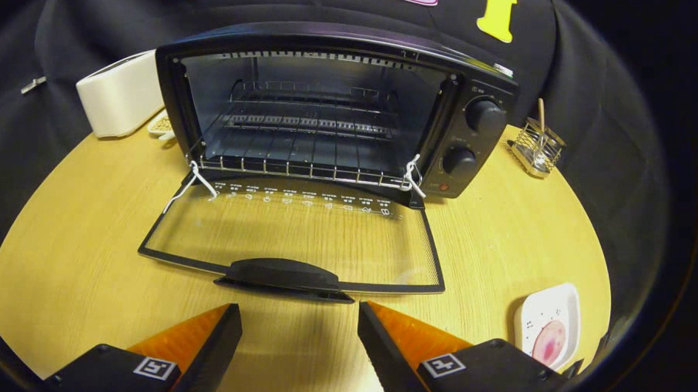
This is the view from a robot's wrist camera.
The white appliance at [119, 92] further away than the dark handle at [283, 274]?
yes
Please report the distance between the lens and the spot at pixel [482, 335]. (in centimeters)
Depth: 19.8 centimeters.
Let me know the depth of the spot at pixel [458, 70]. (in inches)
Maybe 6.9 inches.
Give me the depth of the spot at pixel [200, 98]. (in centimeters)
Around 21.6 centimeters.
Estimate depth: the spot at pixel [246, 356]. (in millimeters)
Roughly 156 millimeters from the viewpoint.
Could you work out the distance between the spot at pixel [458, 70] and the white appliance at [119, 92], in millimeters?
Estimated: 492 millimeters.
